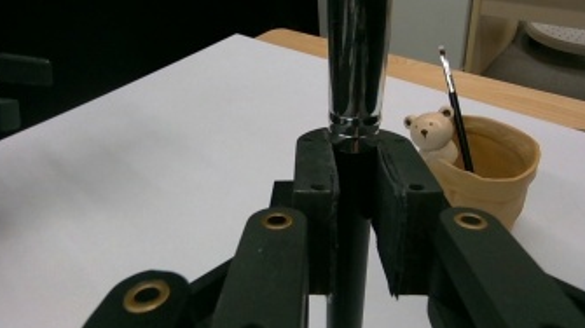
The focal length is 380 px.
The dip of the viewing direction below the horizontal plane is 40°.
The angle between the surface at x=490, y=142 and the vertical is 10°.
